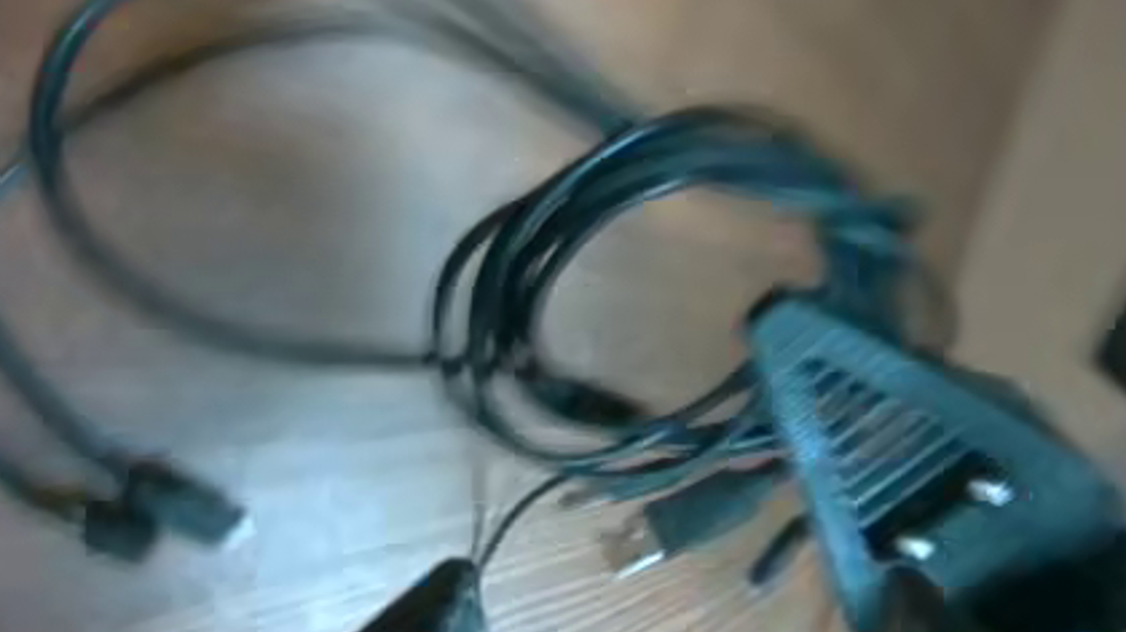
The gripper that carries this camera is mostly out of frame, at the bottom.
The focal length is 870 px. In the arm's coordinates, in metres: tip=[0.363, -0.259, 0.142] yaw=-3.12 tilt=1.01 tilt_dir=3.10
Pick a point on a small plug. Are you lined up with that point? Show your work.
Small plug: at (170, 496)
Going straight down, the gripper lands at: (10, 261)
Offset right in the image: about 0.013 m
Offset up in the image: about -0.070 m
Image right, in the arm's axes = (cos(yaw), sin(yaw)) = (cos(-3.12), sin(-3.12)) = (-1.000, -0.022)
Image up, in the arm's axes = (-sin(yaw), cos(yaw)) = (0.022, -1.000)
Move = offset right * image right + offset up * image up = 0.013 * (-1.000, -0.022) + (-0.070) * (0.022, -1.000) = (-0.015, 0.070) m
Target = tip + move = (0.363, -0.259) + (-0.015, 0.070) = (0.348, -0.189) m
Length of the move = sqrt((-0.015)^2 + 0.070^2) = 0.072 m
Lined up (within 0.02 m)? 0.072 >= 0.02, so no
